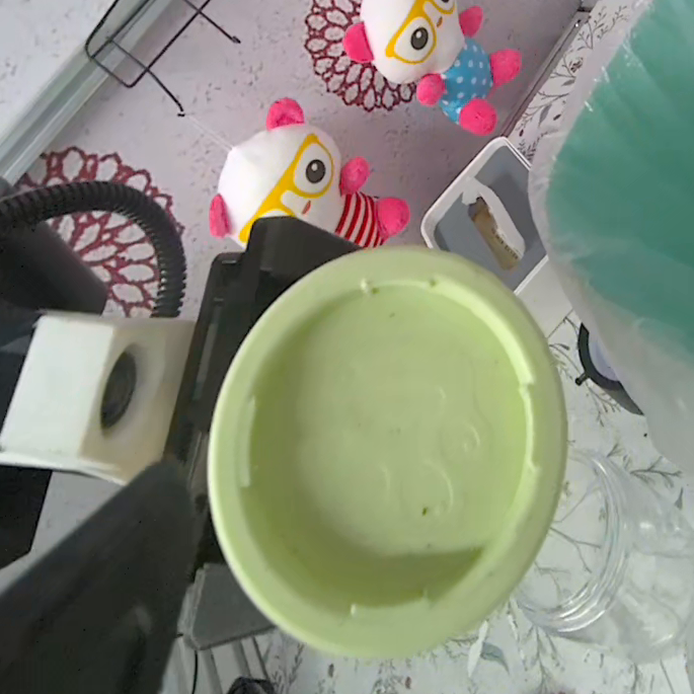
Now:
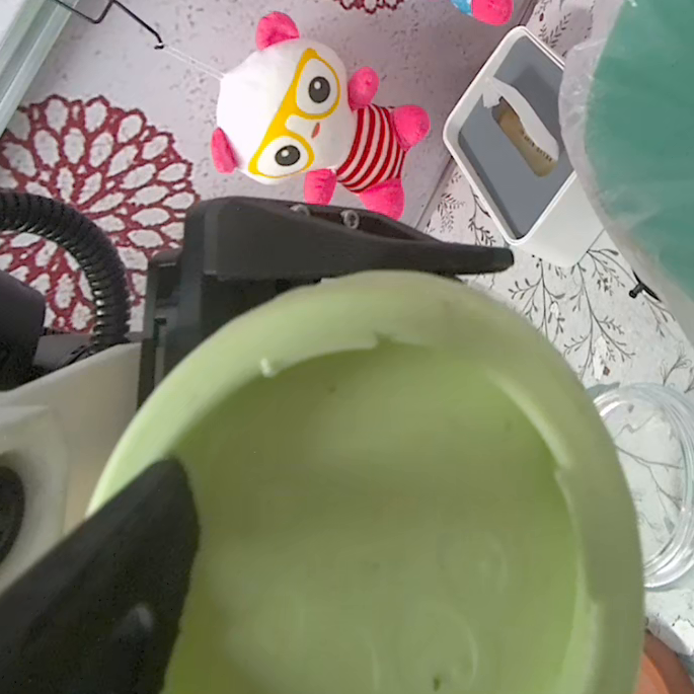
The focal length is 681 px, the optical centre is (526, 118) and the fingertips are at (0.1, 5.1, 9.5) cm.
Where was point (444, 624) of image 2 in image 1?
[434, 475]
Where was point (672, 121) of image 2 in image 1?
[614, 201]
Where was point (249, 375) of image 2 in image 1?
[349, 292]
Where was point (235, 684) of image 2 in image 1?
[293, 487]
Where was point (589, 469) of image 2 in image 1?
[544, 383]
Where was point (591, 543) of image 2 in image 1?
[538, 430]
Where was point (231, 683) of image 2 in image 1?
[291, 485]
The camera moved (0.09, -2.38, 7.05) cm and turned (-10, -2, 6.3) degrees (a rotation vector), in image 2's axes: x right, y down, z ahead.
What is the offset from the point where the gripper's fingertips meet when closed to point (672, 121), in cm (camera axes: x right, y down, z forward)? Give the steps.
In image 1: (614, 201)
Lens distortion: small, but non-square pixels can throw off triangulation
Depth by eye ~ 22.1 cm
Right of the camera = (x - centre x) * depth / focal length = (672 - 526) * 22.1 / 681 = 4.7 cm
Down from the camera = (y - centre y) * depth / focal length = (121 - 118) * 22.1 / 681 = 0.1 cm
Offset = (right, down, depth) - fingertips = (4.7, 0.1, 22.1) - (0.1, 5.1, 9.5) = (4.6, -5.0, 12.6) cm
Between the fingers? no
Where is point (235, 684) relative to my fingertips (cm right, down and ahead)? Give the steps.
In image 1: (293, 487)
Lens distortion: small
Without the rotation = (293, 487) rotated by (10, 2, -6.3) degrees = (368, 362)
Disparity in y = 362 - 684 = -322 px
Pixels from centre = 362 - 118 = 244 px
Depth = (focal length * move down - pixels from centre * move ahead) / disparity = (681 * (-2.38) - 244 * 7.05) / (-322) = (-1620.78 - 1720.2) / (-322) = -3340.98 / (-322) = 10.4 cm
Right of the camera ~ -4.5 cm
Down from the camera ~ 8.1 cm
Offset = (right, down, depth) - fingertips = (-4.5, 8.1, 10.4) - (0.1, 5.1, 9.5) = (-4.6, 3.0, 0.9) cm
Between the fingers? no
